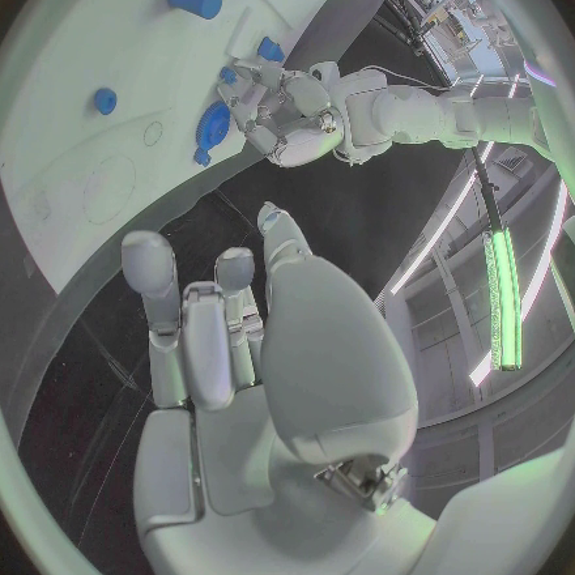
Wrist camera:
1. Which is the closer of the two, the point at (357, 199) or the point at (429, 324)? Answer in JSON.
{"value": "point at (357, 199)"}
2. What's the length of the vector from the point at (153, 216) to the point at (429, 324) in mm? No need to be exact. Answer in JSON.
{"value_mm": 3113}
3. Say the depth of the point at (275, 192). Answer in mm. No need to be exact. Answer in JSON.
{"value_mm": 862}
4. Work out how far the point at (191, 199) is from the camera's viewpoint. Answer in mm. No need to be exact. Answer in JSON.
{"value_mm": 298}
